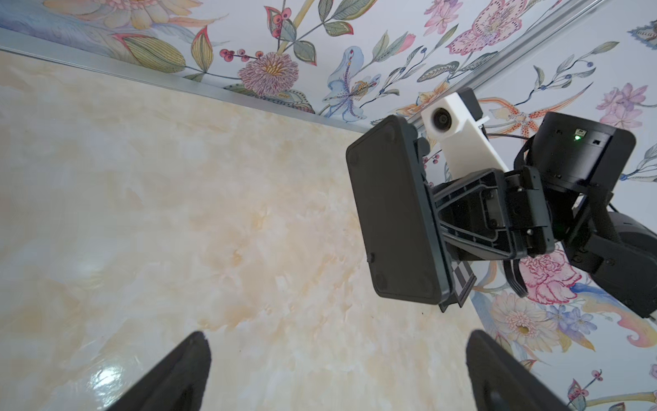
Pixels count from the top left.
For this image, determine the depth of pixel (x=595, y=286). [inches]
22.2 inches

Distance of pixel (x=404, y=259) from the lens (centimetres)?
17.9 centimetres

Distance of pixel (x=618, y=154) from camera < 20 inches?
yes

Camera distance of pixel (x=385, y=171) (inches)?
7.1 inches

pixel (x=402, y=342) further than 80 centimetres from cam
no

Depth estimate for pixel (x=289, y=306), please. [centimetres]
30.3 centimetres

